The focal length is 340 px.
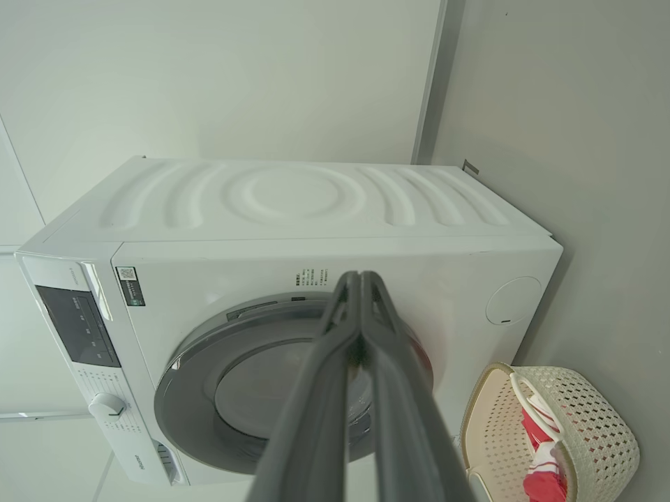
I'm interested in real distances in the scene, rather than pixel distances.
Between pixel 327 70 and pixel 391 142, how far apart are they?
25.3 cm

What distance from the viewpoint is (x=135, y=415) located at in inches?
23.27

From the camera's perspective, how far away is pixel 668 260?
1.198 ft

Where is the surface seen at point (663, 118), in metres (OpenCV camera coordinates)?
(0.373, -0.152, 0.378)

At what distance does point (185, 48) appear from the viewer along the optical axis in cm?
82.5

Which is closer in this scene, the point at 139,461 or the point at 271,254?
the point at 271,254

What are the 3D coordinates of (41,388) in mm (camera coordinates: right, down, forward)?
(-1058, 493, 1214)

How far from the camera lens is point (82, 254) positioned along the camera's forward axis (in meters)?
0.46

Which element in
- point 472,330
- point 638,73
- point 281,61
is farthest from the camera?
point 281,61

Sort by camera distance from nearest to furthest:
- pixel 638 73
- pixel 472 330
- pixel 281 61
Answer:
pixel 638 73 → pixel 472 330 → pixel 281 61

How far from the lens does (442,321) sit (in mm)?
528

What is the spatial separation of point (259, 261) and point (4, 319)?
1.14m

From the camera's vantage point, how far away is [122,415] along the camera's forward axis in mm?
593

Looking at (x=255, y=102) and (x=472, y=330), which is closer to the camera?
(x=472, y=330)

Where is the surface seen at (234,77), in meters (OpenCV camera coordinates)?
(-0.242, -0.417, 0.871)

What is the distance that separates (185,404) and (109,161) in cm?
72.0

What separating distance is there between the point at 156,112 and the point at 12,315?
80.7 cm

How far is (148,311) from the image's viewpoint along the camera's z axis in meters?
0.48

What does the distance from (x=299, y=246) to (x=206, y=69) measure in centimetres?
61.8

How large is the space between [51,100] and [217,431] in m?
0.86

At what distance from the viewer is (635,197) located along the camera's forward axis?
1.338 feet

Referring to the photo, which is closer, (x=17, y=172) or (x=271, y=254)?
(x=271, y=254)

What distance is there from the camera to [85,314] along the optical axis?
0.49 m
